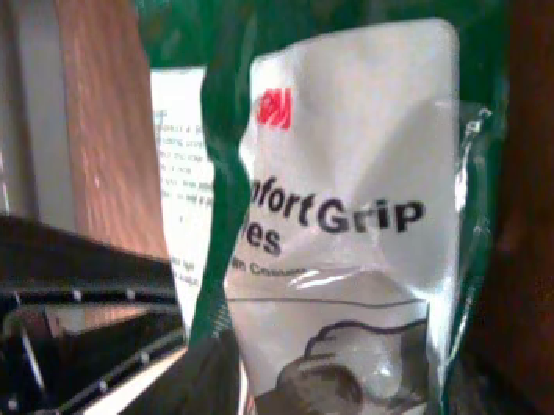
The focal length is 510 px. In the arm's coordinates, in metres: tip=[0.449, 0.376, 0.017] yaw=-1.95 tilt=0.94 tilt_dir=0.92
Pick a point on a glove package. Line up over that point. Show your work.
Glove package: pixel (323, 7)
Going straight down, the gripper lands at: (329, 366)
Error right in the picture ≈ -0.004 m
Error up in the picture ≈ 0.065 m
Picture right, in the arm's axes = (cos(yaw), sin(yaw)) = (cos(-1.95), sin(-1.95)) = (-0.370, -0.929)
Picture up, in the arm's axes = (-sin(yaw), cos(yaw)) = (0.929, -0.370)
Move = error right × picture right + error up × picture up = -0.004 × (-0.370, -0.929) + 0.065 × (0.929, -0.370) = (0.062, -0.020) m
Goal = tip + move = (0.449, 0.376) + (0.062, -0.020) = (0.511, 0.356) m
Length of the move = √(0.062² + (-0.020)²) = 0.065 m
Lined up to begin with (within 0.02 m)? 0.065 ≥ 0.02, so no
